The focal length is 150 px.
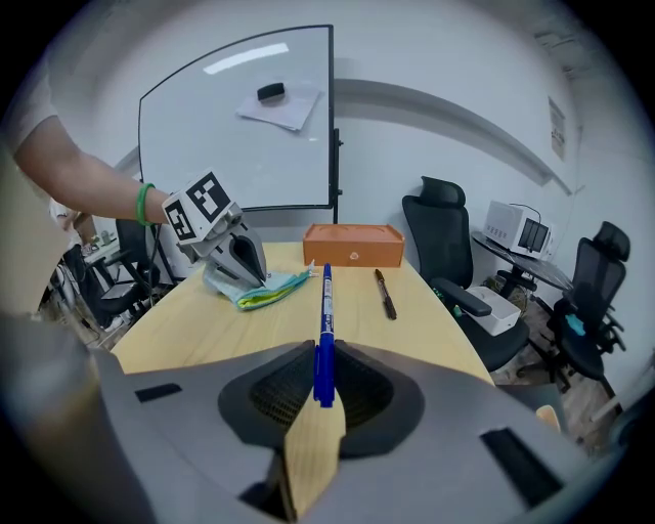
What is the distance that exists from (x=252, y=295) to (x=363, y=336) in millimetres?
185

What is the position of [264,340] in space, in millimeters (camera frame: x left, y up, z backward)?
(88, -105, -195)

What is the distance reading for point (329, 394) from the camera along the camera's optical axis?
9.3cm

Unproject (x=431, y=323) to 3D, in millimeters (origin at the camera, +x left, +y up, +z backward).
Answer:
(-164, -93, -209)

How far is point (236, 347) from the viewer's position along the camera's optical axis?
7.13 inches

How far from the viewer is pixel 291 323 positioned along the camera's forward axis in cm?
22.3

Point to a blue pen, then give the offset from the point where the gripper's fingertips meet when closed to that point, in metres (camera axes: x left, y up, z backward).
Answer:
[324,312], offset (-0.005, 0.010, -0.028)

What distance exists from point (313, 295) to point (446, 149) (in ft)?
3.808

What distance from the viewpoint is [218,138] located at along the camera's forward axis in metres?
0.479

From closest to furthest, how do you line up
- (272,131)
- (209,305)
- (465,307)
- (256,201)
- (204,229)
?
(204,229)
(209,305)
(465,307)
(272,131)
(256,201)

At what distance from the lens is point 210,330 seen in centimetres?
20.2

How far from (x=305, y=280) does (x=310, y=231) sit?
5.95 inches

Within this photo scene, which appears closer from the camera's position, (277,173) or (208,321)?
(208,321)

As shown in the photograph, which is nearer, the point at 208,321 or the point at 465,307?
the point at 208,321

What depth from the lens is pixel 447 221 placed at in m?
0.770

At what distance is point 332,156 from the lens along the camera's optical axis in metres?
0.542

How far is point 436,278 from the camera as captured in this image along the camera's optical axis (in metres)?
0.518

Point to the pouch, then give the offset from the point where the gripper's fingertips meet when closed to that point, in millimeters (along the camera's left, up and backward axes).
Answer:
(268, 290), offset (95, 10, -149)

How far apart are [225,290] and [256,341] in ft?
0.376
